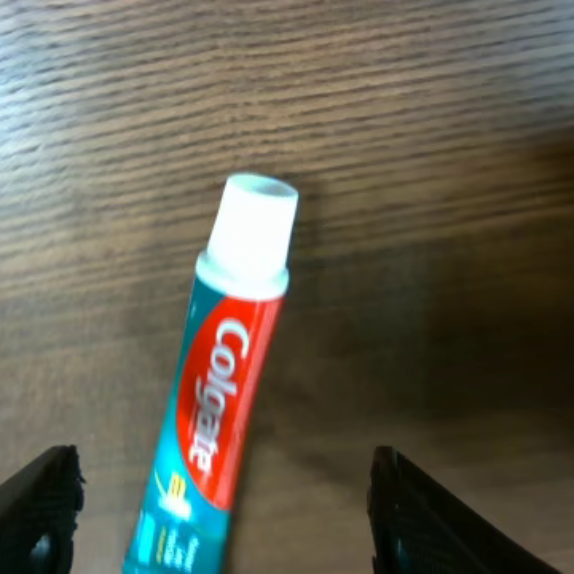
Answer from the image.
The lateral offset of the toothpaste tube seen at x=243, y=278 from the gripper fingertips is 4 millimeters to the right.
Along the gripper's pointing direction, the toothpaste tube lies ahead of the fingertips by 36 millimeters.
